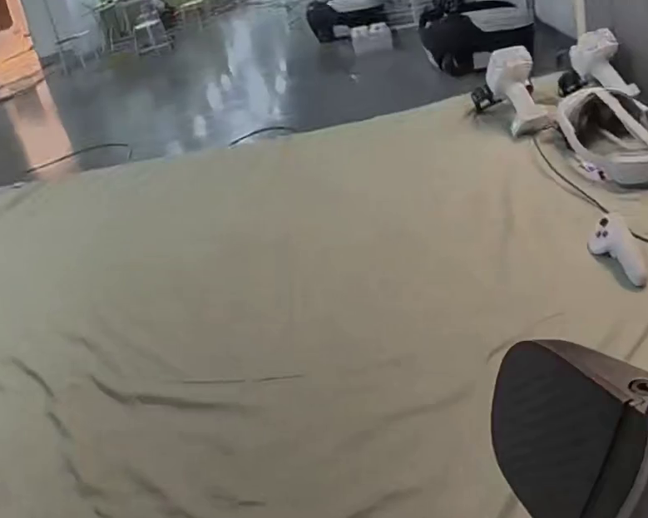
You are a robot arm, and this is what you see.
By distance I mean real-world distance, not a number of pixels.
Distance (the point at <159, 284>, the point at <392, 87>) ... 91.3 inches
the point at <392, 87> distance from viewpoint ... 107.2 inches
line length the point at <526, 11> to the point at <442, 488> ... 113.6 inches
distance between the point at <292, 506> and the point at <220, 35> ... 229.9 inches
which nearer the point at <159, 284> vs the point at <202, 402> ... the point at <202, 402>
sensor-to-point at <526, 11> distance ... 98.3 inches
